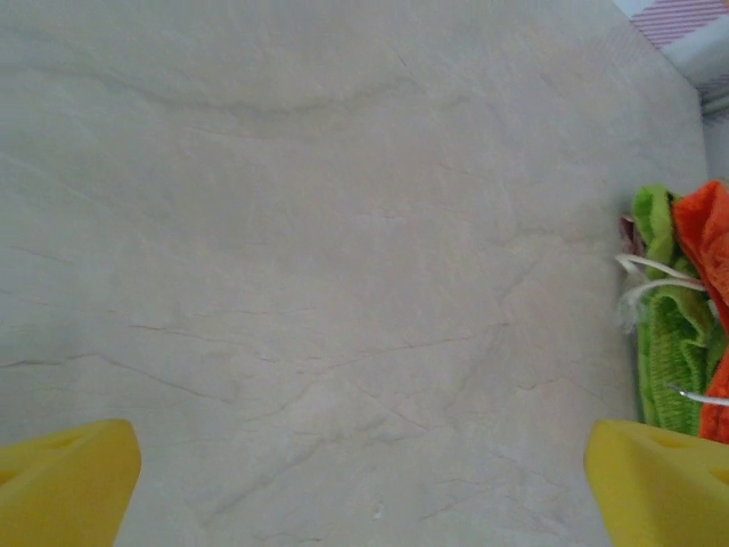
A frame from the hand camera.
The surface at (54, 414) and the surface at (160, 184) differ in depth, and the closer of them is the surface at (54, 414).
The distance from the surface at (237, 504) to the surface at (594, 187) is 42.0 centimeters.
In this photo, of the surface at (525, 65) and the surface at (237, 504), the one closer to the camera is the surface at (237, 504).
